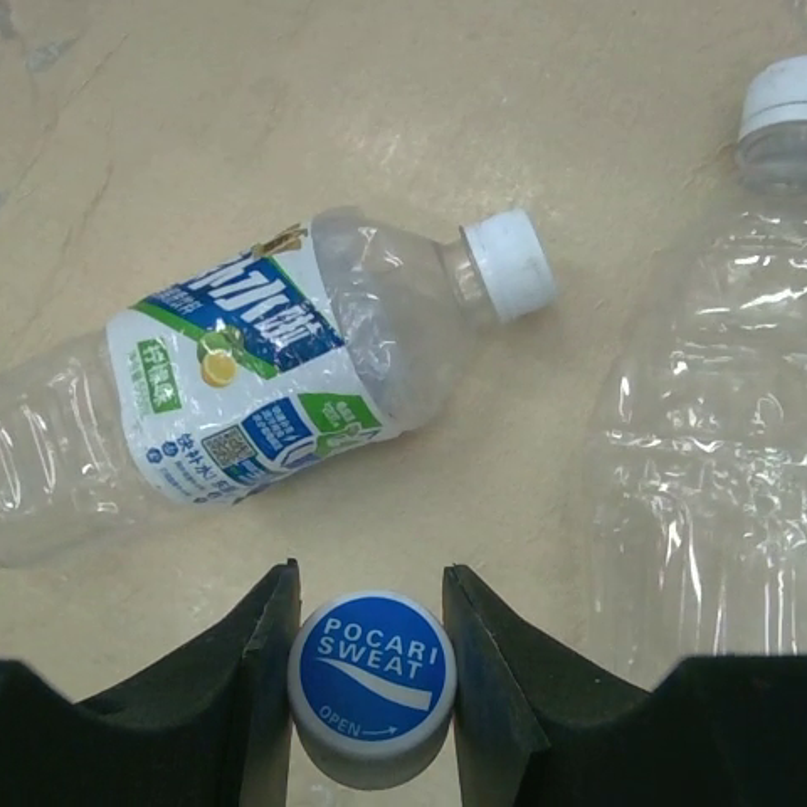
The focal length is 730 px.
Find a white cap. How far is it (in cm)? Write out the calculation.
Location: (503, 239)
Opposite edges: (491, 217), (532, 311)
Apparent size = sqrt((532 - 491)**2 + (311 - 217)**2) = 103 px
Real size ~ 2.9 cm
Distance from the camera = focal length * real size / apparent size = 730 * 2.9 / 103 = 20.6 cm
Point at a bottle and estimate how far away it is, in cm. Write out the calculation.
Location: (290, 357)
Opposite edges: (202, 274), (285, 475)
Apparent size = sqrt((285 - 202)**2 + (475 - 274)**2) = 217 px
Real size ~ 6.4 cm
Distance from the camera = focal length * real size / apparent size = 730 * 6.4 / 217 = 21.5 cm
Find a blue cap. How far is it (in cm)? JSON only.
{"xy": [374, 659], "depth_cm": 11.0}
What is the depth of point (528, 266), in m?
0.204
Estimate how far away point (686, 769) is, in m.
0.039
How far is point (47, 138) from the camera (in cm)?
31.8
